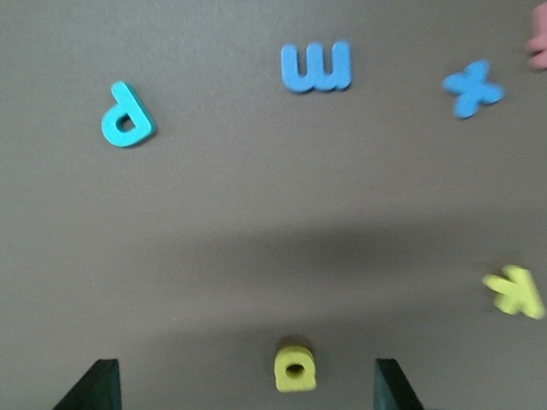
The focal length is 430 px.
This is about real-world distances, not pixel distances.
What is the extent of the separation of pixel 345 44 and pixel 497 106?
0.298 feet

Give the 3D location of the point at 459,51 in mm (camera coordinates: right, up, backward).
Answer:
(100, 82, -230)

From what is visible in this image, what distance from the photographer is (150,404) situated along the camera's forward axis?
26.1 centimetres

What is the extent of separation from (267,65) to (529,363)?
235 millimetres

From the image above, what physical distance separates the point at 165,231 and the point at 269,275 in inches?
2.53

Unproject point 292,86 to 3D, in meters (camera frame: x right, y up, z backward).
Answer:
(0.010, 0.063, -0.228)

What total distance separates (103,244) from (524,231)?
0.241 meters

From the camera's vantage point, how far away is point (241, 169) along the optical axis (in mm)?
240

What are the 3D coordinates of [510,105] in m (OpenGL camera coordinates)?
(0.130, 0.055, -0.235)

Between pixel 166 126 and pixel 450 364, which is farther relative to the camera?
pixel 450 364

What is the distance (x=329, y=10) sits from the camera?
0.227m

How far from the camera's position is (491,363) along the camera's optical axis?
0.258 metres

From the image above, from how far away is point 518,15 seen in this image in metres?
0.228

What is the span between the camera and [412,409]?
11.6 cm

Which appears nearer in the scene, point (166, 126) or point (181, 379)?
point (166, 126)

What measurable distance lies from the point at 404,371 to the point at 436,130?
0.470 ft

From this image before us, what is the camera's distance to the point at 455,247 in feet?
0.811

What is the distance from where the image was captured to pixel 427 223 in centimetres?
24.5

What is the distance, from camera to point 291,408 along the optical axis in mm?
262

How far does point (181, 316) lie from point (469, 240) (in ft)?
0.567
